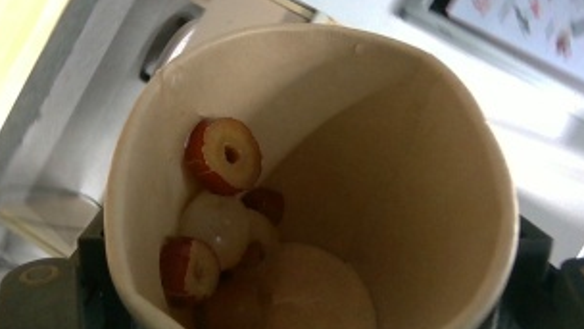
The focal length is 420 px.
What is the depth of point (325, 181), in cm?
14.2
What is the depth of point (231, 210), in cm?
12.0
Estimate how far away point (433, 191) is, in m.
0.09
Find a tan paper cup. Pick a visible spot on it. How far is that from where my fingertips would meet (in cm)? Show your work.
Where the fingertips would meet: at (291, 189), depth ≈ 11.2 cm
Tan paper cup: at (385, 164), depth ≈ 11.7 cm
Ahead = object depth - fingertip depth = 11.7 - 11.2 = 0.5 cm
Right of the fingertips ≈ 2.7 cm
Down from the fingertips ≈ -0.7 cm
Distance = √(ahead² + right² + down²) = √(0.5² + 2.7² + (-0.7)²) = 2.8 cm
